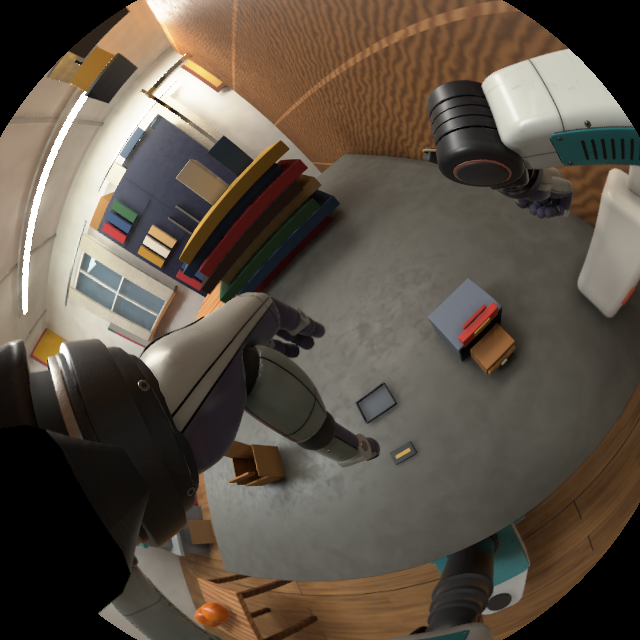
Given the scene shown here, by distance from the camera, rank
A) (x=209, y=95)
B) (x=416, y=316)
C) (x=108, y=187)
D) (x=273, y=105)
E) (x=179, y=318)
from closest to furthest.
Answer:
(x=416, y=316)
(x=273, y=105)
(x=209, y=95)
(x=108, y=187)
(x=179, y=318)

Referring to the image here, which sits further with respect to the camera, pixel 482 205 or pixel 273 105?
pixel 273 105

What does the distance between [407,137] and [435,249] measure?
19.62 inches

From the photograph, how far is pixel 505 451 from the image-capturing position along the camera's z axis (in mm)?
207

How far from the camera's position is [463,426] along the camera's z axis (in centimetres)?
27.3

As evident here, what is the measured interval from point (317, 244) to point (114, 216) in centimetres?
217.9

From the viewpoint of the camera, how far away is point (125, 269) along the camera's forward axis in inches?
79.48

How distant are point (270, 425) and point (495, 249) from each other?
50.4 centimetres

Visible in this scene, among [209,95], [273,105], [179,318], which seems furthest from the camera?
[179,318]

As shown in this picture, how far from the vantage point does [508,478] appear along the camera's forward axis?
0.182m

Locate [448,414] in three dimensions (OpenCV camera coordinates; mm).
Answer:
(210, 154, 298)

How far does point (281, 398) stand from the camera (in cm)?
8.0

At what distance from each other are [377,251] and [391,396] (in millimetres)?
379

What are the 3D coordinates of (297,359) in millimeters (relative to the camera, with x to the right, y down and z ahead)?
(-60, 105, 582)

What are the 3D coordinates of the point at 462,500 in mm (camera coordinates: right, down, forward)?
(219, 278, 210)

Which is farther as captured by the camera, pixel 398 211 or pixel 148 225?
pixel 148 225

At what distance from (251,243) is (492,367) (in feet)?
2.577

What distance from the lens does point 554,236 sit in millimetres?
249

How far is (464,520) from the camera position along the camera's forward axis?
0.188 m

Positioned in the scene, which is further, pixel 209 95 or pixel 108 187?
pixel 108 187

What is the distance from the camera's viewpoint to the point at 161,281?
241.4 cm

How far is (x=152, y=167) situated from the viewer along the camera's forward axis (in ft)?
4.156

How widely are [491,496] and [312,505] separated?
34.8 cm
